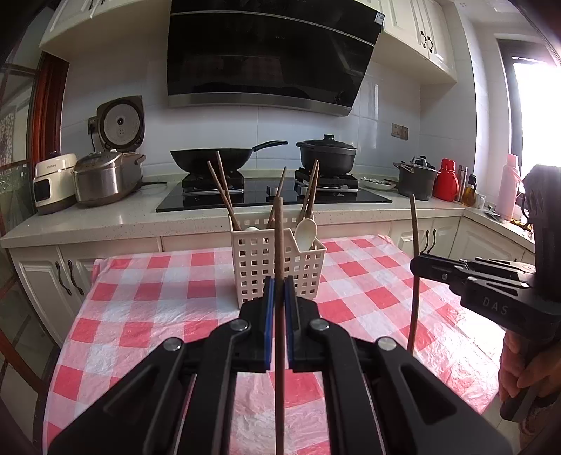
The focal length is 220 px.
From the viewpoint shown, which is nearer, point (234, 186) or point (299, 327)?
point (299, 327)

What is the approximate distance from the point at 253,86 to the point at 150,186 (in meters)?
0.65

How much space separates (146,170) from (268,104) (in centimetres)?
68.5

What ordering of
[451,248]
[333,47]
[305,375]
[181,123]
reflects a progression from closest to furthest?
[305,375] → [333,47] → [181,123] → [451,248]

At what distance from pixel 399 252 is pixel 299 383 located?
497 mm

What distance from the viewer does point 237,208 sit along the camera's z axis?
575mm

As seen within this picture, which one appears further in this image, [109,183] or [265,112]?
[265,112]

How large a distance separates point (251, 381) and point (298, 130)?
44.09 inches

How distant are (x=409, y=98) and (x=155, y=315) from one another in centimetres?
182.2

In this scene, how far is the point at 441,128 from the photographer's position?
1084 mm

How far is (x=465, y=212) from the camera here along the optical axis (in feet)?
2.82

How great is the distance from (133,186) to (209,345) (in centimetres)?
87.8

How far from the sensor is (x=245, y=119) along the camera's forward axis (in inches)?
38.19

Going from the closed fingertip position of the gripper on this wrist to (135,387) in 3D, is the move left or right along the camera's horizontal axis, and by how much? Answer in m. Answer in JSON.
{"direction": "left", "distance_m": 0.043}

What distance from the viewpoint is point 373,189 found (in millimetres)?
987

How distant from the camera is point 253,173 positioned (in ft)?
3.49

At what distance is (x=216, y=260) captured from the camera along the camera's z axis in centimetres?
49.7

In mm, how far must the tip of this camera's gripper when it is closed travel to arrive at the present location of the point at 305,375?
192

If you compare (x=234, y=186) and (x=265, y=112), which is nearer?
(x=234, y=186)

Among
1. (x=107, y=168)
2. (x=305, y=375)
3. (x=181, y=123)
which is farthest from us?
(x=181, y=123)

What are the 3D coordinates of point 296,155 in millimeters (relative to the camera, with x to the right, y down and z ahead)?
(89, -403, 1121)

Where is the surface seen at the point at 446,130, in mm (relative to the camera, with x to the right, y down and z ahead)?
(1160, -694, 1049)

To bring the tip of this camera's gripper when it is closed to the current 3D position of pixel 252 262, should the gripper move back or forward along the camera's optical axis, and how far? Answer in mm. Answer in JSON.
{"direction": "forward", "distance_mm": 190}

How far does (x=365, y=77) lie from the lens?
1.03 m

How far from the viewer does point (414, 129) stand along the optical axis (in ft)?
4.13

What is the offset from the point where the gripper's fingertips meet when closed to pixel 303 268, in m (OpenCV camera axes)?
(0.039, 0.028, 0.216)

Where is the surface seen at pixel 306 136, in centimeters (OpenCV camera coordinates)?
(14.8, -51.2, 109.3)
